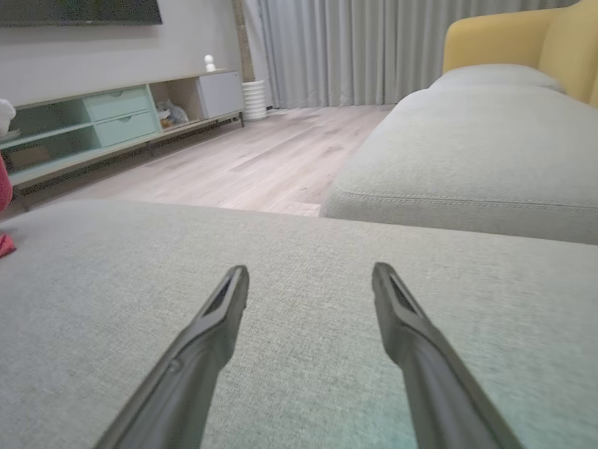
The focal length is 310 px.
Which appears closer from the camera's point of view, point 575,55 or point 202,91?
point 575,55

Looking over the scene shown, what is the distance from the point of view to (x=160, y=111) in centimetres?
244.6

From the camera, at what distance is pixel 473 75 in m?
1.63

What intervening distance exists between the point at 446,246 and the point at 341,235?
82mm

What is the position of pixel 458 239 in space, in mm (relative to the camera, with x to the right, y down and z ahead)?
(127, 12, 242)

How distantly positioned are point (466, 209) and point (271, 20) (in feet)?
12.62

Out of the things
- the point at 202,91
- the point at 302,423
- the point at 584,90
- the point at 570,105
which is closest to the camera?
the point at 302,423

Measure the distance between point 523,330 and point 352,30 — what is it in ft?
12.03

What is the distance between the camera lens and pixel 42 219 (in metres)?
0.39

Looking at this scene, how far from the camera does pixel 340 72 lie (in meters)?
3.41

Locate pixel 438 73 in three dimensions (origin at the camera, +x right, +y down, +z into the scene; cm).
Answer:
(134.0, -144.1, 300.9)

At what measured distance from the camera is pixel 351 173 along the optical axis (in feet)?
1.66

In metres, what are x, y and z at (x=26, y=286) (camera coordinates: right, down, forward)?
(-0.212, 0.048, 0.235)

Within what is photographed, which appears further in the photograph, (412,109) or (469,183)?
(412,109)

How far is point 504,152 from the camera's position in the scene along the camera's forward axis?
45.0cm

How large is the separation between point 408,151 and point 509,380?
0.45 m

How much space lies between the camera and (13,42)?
1737 millimetres

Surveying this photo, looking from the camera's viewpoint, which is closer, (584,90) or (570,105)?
(570,105)

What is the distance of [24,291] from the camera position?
0.748ft

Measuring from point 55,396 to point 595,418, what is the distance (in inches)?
9.02

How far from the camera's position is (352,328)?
0.15 m

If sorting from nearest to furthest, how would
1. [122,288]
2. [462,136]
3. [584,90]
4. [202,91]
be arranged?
[122,288] → [462,136] → [584,90] → [202,91]
